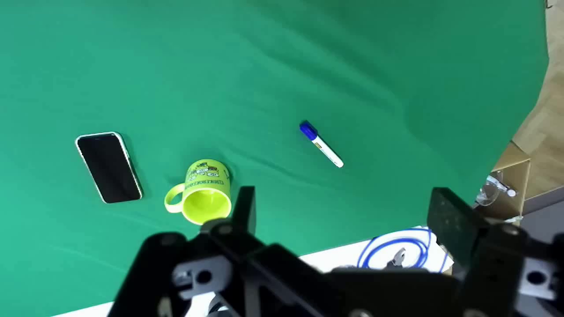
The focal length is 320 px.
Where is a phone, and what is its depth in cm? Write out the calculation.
Position in the image: (109, 167)
Opposite edges: (91, 174), (130, 160)
Span in pixels = sqrt((130 - 91)^2 + (174 - 160)^2) = 41 px
Physical span ≈ 7.7 cm
Distance from the camera = focal length * physical span / span in pixels = 320 * 7.7 / 41 = 60.1 cm
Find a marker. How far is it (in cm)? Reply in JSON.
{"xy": [321, 145], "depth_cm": 63.9}
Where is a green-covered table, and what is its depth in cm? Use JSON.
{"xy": [440, 79], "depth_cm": 62.7}
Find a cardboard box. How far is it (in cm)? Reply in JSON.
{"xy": [515, 181], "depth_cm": 137.0}
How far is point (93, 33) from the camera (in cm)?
47.7
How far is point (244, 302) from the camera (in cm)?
10.3
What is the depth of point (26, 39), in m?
0.465
